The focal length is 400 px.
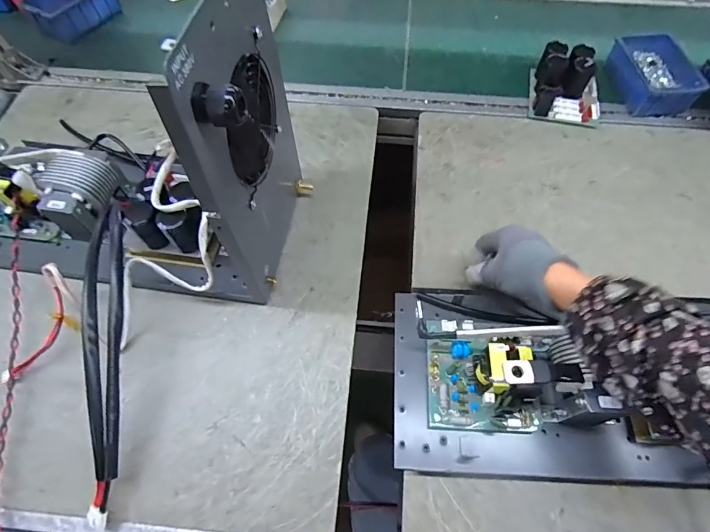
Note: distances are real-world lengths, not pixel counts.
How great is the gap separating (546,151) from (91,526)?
723mm

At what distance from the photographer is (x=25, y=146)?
63.3 cm

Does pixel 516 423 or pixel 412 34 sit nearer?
pixel 516 423

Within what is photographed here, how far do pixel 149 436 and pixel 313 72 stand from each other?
0.616 meters

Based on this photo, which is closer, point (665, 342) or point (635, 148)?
point (665, 342)

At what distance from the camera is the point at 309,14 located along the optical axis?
0.803 m

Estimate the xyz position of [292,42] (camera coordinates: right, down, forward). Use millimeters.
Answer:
(-114, -411, 757)

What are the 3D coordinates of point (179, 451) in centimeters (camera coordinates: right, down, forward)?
(-18.3, 19.5, 41.5)

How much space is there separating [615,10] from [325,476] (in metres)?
1.020

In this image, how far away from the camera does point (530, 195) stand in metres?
0.570

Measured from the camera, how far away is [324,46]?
754 millimetres

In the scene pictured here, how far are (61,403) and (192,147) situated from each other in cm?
35.4

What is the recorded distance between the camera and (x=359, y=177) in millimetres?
593

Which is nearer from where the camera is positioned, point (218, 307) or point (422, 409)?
point (422, 409)

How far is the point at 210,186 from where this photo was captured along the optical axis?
31.4 cm

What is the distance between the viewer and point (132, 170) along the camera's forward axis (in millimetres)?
597

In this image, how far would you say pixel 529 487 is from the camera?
1.266 ft

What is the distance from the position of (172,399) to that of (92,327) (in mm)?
112

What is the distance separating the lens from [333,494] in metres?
0.390

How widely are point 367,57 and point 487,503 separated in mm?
711

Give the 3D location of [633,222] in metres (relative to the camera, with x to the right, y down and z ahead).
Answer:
(0.382, -0.058, 0.543)

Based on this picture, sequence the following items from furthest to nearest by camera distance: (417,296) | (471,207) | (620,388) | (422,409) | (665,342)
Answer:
(471,207), (417,296), (422,409), (620,388), (665,342)

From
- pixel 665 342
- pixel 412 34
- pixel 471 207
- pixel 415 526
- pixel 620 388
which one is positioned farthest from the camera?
pixel 412 34
